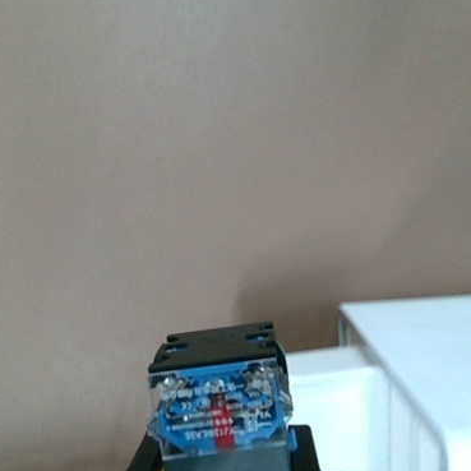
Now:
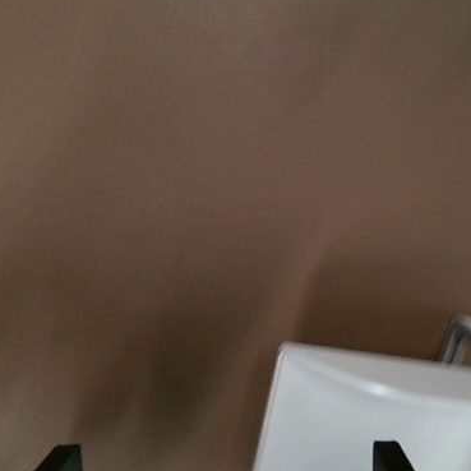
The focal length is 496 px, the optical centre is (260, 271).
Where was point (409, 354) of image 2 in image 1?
[311, 342]
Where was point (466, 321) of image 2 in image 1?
[344, 305]
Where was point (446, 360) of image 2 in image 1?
[340, 340]
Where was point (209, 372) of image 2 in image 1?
hidden
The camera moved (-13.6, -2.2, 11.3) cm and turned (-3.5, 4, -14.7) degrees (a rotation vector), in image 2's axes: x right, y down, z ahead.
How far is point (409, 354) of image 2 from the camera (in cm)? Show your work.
Match in image 1: (311, 342)
Lens distortion: small
Corrected for the turn = (311, 342) rotated by (3.5, -4, 14.7) degrees = (261, 318)
Shift in x = 261 - 409 = -148 px
Pixels from centre = 261 - 260 = 1 px
Depth = (focal length × move right - pixels from centre × move ahead) / shift = (496 × (-13.6) - 1 × 11.3) / (-148) = (-6745.6 - 11.3) / (-148) = -6756.9 / (-148) = 45.7 cm
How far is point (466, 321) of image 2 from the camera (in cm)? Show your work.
Match in image 1: (344, 305)
Lens distortion: small
Corrected for the turn = (344, 305) rotated by (3.5, -4, 14.7) degrees = (302, 290)
Shift in x = 302 - 466 = -164 px
Pixels from centre = 302 - 260 = 42 px
Depth = (focal length × move right - pixels from centre × move ahead) / shift = (496 × (-13.6) - 42 × 11.3) / (-164) = (-6745.6 - 474.6) / (-164) = -7220.2 / (-164) = 44.0 cm
